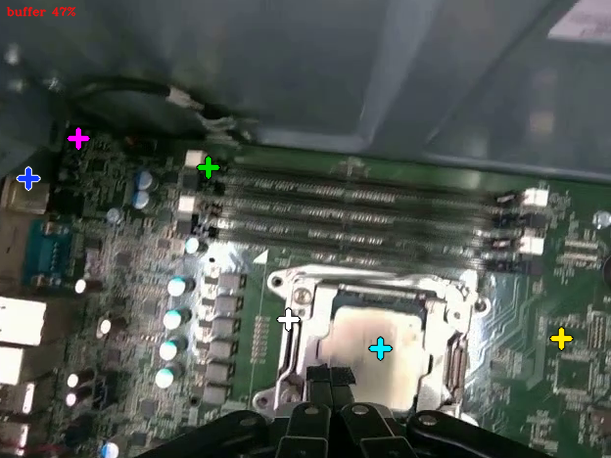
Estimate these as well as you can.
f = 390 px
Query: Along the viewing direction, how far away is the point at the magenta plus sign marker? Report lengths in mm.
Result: 192 mm.
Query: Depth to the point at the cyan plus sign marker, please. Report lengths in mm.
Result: That's 171 mm.
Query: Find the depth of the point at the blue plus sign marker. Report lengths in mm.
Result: It's roughly 169 mm from the lens.
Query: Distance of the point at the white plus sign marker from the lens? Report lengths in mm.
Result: It's about 177 mm away.
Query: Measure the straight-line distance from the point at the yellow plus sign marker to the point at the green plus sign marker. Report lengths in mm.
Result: Somewhere around 180 mm.
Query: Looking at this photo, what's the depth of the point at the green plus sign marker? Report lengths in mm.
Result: That's 175 mm.
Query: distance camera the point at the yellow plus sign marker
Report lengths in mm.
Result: Roughly 176 mm.
